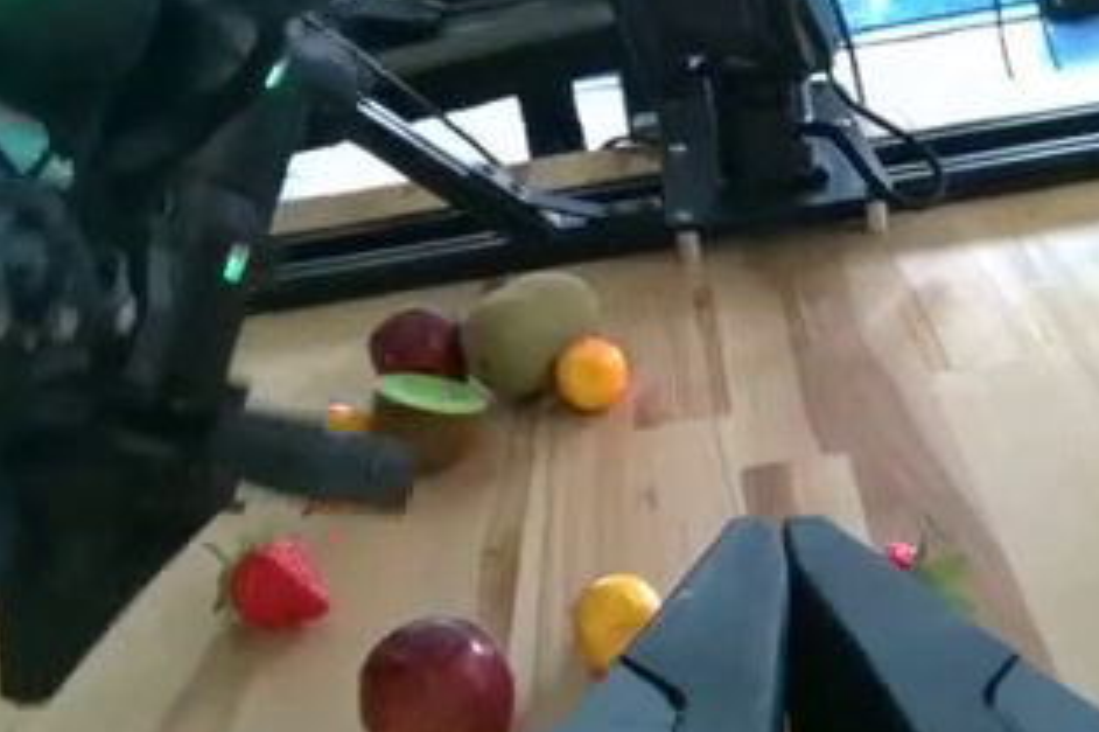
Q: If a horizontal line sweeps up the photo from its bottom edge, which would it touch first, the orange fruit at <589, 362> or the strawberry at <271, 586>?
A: the strawberry
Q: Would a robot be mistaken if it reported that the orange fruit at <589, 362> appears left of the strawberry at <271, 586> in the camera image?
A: yes
